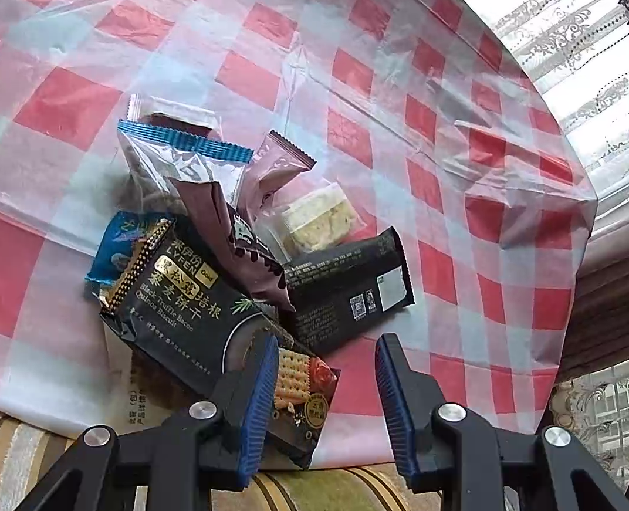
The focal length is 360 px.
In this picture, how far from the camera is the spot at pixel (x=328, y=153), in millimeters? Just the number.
305

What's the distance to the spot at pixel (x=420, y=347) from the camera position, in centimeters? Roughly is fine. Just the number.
28

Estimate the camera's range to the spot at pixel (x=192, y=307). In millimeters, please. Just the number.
146

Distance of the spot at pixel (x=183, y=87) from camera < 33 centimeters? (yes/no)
yes

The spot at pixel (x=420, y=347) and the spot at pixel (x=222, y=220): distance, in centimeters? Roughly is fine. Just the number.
20

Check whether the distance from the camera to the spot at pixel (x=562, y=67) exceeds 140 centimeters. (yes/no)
no

